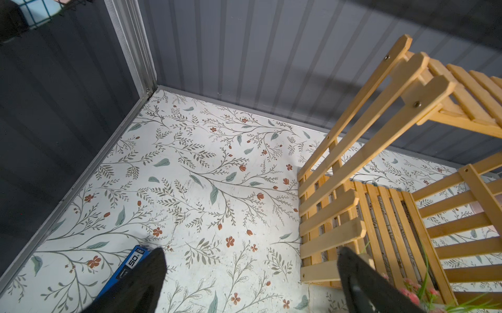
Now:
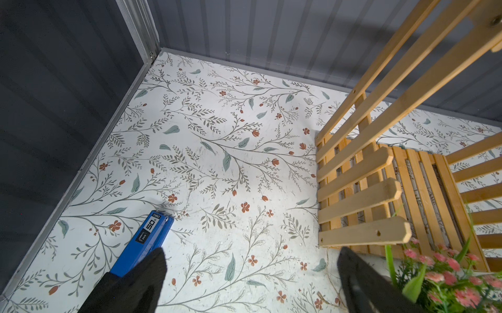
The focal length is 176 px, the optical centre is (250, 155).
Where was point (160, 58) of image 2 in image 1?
[156, 95]
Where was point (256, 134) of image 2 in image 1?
[243, 168]
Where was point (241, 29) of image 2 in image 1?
[232, 75]
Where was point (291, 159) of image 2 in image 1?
[275, 193]
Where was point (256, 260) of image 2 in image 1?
[238, 299]
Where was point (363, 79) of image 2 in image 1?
[335, 127]
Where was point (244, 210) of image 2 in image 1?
[229, 245]
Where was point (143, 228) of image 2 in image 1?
[125, 264]
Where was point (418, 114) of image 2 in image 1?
[387, 155]
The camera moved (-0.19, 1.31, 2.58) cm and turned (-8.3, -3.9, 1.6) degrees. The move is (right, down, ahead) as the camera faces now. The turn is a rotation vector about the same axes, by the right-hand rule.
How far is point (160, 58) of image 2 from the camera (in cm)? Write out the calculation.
In image 1: (156, 95)
Lens distortion: small, but non-square pixels can throw off triangulation
Estimated depth ≈ 44.2 cm
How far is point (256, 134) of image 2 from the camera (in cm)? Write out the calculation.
In image 1: (243, 168)
Lens distortion: small
Corrected for the turn = (243, 168) rotated by (8.3, 3.9, -1.6) degrees = (255, 142)
Shift in y = 142 - 134 = 8 px, too small to triangulate
Estimated depth ≈ 37.9 cm
